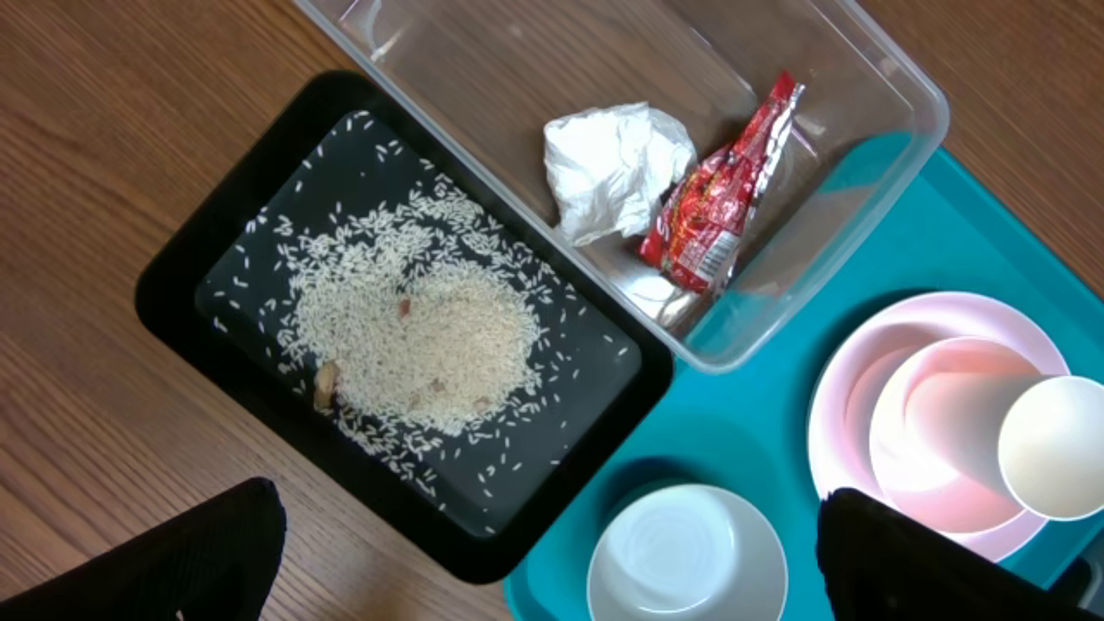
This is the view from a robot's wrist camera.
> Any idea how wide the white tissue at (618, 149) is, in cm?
8.6 cm
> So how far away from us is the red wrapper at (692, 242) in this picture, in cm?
32.8 cm
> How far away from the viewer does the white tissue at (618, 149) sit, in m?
0.310 m
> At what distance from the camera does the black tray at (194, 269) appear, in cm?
33.9 cm
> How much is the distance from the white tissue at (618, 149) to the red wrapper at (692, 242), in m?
0.069 m
